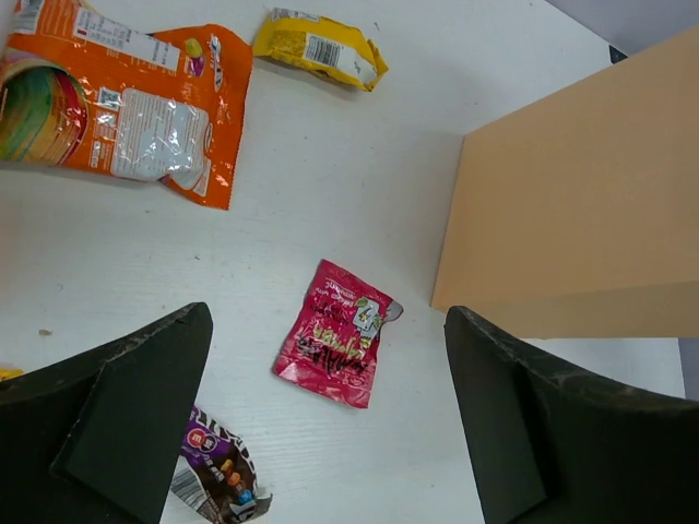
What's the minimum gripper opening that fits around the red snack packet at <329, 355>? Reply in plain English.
7.7 centimeters wide.
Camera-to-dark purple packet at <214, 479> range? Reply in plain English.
Looks like 28.6 centimeters.
